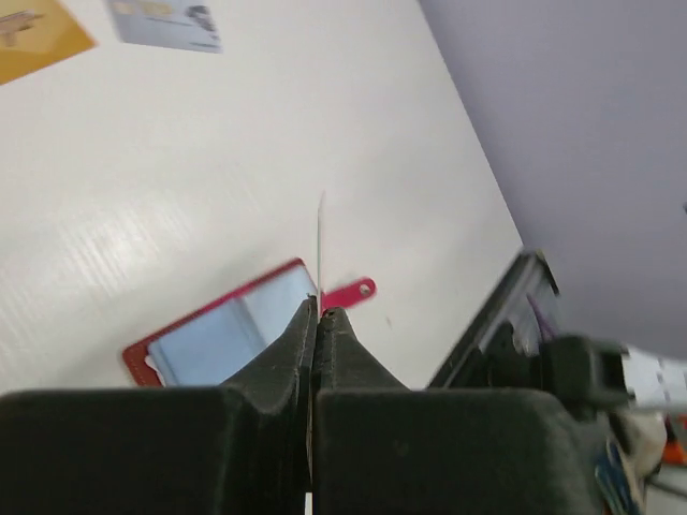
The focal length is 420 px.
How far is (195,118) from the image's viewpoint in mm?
325

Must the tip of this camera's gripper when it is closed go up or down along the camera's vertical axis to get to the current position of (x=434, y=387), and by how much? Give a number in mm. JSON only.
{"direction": "down", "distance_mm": 119}

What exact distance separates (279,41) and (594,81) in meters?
0.457

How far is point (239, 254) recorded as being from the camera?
326 millimetres

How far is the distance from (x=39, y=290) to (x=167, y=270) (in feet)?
0.240

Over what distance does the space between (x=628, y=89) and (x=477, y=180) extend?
0.756 ft

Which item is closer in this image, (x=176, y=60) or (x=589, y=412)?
(x=176, y=60)

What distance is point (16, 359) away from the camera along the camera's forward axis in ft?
0.713

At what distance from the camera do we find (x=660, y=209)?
0.611 metres

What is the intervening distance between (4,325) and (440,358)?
396 millimetres

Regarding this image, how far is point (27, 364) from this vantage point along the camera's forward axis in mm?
220

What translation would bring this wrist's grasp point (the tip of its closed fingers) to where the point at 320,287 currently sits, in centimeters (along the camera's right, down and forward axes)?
(-1.7, 0.3, 22.5)

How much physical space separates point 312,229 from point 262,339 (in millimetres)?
118

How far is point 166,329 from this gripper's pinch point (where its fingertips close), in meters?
0.169

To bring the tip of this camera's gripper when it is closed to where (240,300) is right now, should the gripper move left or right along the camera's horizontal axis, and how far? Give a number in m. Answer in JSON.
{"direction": "left", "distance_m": 0.071}

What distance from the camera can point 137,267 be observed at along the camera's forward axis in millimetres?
271

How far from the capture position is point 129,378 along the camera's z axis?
0.252 m

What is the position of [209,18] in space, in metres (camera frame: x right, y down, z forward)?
(-0.117, -0.209, 0.356)

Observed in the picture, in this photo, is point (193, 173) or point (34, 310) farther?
point (193, 173)

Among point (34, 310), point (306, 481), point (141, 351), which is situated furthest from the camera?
point (141, 351)

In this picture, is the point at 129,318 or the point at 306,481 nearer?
the point at 306,481

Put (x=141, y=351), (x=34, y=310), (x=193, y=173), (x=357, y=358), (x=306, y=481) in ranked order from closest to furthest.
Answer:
(x=306, y=481) → (x=357, y=358) → (x=34, y=310) → (x=141, y=351) → (x=193, y=173)

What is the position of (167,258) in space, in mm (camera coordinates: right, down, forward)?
(-122, -3, 285)

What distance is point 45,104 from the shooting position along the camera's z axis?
25.4 centimetres

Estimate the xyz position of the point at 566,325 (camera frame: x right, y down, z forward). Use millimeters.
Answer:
(406, 116, 771)

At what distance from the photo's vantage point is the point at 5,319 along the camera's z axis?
218 millimetres

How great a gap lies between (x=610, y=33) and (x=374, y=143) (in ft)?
1.225
